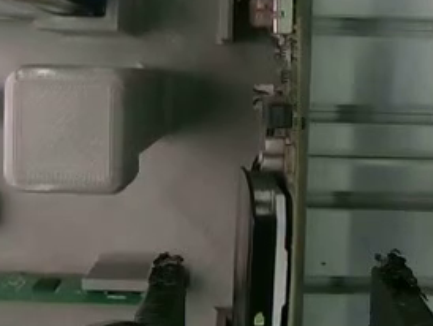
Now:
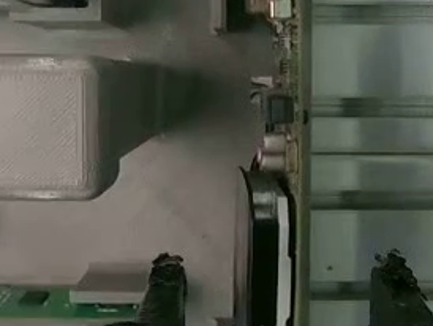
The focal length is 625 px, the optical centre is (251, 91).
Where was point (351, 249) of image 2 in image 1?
[344, 246]
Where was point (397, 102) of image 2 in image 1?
[389, 109]
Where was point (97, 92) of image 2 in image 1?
[123, 100]
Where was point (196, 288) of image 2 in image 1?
[198, 279]
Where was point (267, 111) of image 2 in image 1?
[268, 117]
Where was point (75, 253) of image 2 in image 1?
[86, 244]
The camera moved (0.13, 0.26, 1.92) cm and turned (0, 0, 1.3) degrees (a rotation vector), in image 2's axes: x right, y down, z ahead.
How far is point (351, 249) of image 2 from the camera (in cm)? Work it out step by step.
In image 1: (344, 246)
Lens distortion: small
Corrected for the turn = (344, 246) rotated by (0, 0, -1.3) degrees = (347, 244)
Shift in y = 244 - 249 = -5 px, too small to triangulate
Depth by eye ≈ 26.9 cm
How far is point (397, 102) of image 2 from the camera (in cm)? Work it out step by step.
In image 1: (389, 109)
Lens distortion: small
Corrected for the turn = (389, 109) rotated by (0, 0, -1.3) degrees = (389, 106)
Shift in x = 389 - 397 = -8 px, too small to triangulate
Depth by eye ≈ 26.7 cm
